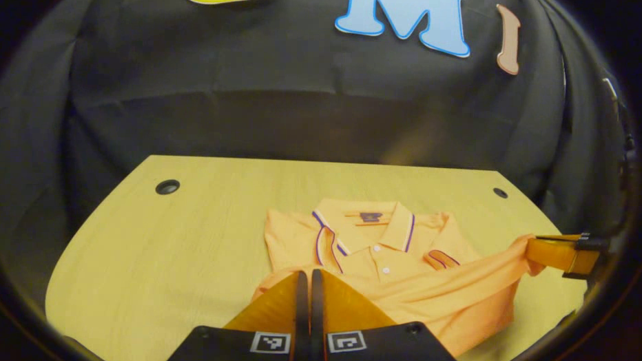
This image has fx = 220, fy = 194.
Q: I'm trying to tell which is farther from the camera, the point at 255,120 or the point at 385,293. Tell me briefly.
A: the point at 255,120
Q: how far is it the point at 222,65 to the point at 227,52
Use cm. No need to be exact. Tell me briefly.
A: Close to 4 centimeters.
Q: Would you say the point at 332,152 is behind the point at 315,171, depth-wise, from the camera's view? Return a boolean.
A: true
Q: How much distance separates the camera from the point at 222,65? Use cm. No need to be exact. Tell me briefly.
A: 43 centimeters from the camera.
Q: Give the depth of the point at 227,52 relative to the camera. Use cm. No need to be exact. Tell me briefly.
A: It's about 41 centimeters away.
